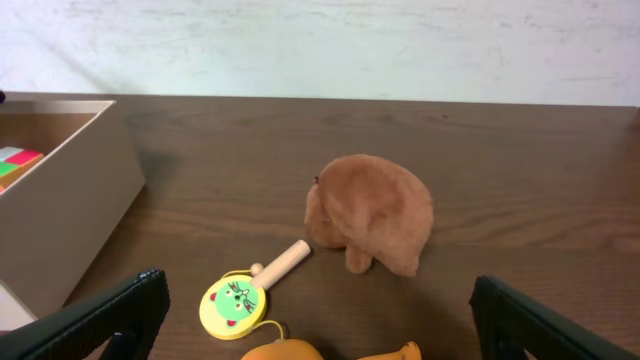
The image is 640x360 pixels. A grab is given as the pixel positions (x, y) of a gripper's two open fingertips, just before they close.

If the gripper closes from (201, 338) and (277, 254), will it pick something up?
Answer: Yes

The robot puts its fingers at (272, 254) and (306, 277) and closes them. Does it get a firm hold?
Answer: Yes

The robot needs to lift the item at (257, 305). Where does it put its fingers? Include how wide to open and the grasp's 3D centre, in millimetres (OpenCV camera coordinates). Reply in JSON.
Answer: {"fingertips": [[204, 340], [277, 254]], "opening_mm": 90, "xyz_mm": [-57, 91, 258]}

